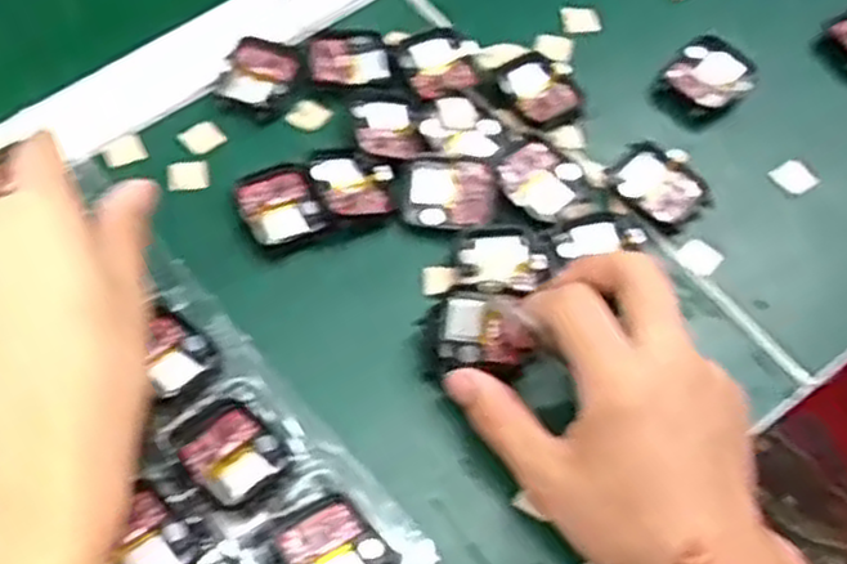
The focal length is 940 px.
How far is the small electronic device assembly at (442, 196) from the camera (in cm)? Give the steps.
Edge pixels: (397, 195), (498, 195)
True span ~ 4.8 cm
Apparent span = 498 - 397 = 101 px
Distance from the camera = focal length * true span / apparent span = 940 * 4.8 / 101 = 44.7 cm
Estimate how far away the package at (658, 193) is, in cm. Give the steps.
Edge pixels: (626, 152), (692, 221)
True span ~ 4.7 cm
Apparent span = sqrt((692 - 626)**2 + (221 - 152)**2) = 95 px
Distance from the camera = focal length * true span / apparent span = 940 * 4.7 / 95 = 46.5 cm
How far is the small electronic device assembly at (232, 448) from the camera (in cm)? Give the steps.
Edge pixels: (197, 414), (264, 495)
True span ~ 4.3 cm
Apparent span = sqrt((264 - 197)**2 + (495 - 414)**2) = 105 px
Distance from the camera = focal length * true span / apparent span = 940 * 4.3 / 105 = 38.5 cm
